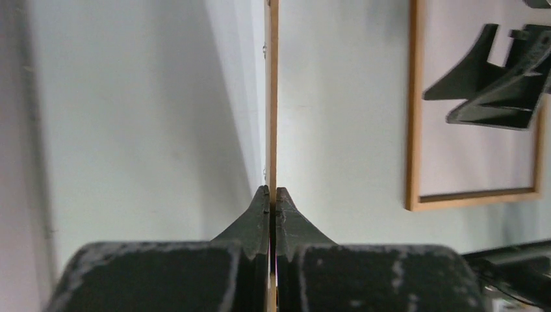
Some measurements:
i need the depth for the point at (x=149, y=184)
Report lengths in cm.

42.4 centimeters.

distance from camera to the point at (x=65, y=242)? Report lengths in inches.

15.8 inches.

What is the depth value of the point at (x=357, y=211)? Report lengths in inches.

20.3 inches.

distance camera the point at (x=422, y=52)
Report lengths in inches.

20.2 inches.

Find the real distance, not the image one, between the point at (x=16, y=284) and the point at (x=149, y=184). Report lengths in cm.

21.5 centimeters.

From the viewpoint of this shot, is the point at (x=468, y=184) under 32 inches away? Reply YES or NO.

YES.

